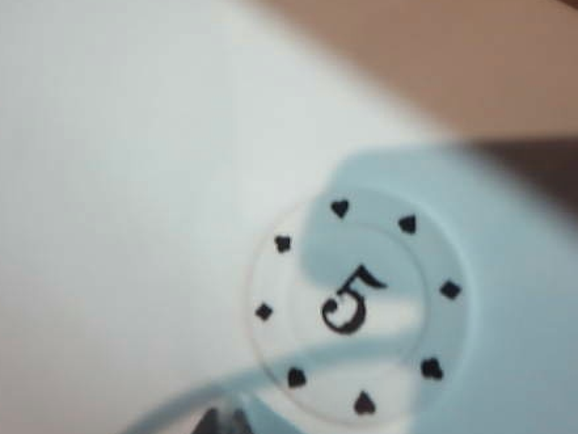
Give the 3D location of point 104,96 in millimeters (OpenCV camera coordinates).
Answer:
(-40, -26, 128)

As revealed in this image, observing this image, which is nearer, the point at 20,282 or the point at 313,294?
the point at 313,294

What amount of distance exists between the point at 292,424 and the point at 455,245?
40 millimetres

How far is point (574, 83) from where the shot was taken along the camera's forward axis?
0.309 feet

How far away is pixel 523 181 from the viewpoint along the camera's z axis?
0.311 ft

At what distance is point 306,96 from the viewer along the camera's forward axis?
0.111m

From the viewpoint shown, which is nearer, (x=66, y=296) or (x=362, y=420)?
(x=362, y=420)

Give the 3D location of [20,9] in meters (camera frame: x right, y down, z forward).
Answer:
(-0.065, -0.050, 0.141)

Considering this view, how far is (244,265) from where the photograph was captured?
0.111m

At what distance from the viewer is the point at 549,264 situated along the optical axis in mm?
92

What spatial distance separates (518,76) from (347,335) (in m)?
0.051

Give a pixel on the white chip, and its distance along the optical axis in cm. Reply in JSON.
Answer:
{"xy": [359, 307], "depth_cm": 10.2}

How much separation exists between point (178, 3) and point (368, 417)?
0.294ft

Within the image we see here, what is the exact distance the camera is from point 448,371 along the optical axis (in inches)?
3.76

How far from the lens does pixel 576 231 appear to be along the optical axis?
3.59 inches

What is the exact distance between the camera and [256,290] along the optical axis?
109 millimetres

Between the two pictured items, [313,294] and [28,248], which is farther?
[28,248]

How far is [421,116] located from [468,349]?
0.128 ft
